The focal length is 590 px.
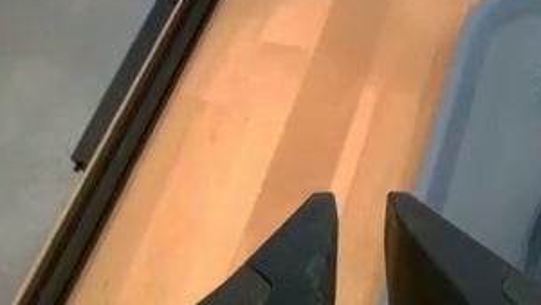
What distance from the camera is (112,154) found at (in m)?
0.448

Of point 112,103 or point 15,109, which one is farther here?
point 15,109

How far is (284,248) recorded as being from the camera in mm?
80

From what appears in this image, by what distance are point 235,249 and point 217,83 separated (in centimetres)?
14.4

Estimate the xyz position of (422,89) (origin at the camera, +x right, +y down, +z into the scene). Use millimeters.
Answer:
(118, -49, 444)

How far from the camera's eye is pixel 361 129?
437 millimetres

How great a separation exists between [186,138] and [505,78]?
250mm

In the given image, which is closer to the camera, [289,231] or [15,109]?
[289,231]

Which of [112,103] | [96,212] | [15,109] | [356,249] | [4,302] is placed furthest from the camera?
[15,109]

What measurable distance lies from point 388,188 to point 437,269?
0.341 metres

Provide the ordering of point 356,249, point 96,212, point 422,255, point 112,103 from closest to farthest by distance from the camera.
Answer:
point 422,255, point 356,249, point 96,212, point 112,103

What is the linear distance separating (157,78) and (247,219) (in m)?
0.146

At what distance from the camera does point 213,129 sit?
1.512 feet

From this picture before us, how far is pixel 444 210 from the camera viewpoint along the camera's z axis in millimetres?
393

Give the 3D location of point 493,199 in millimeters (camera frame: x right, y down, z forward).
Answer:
(151, 32, 390)

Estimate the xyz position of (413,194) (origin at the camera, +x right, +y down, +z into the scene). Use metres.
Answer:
(0.098, 0.028, 0.398)

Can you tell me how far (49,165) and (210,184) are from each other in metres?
1.165

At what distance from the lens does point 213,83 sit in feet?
1.581

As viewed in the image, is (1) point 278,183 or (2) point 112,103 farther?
(2) point 112,103

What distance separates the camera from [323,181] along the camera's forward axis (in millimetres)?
422

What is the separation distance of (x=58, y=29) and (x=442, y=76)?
1.529m

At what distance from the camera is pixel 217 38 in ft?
1.654

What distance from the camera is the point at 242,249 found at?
1.338 ft
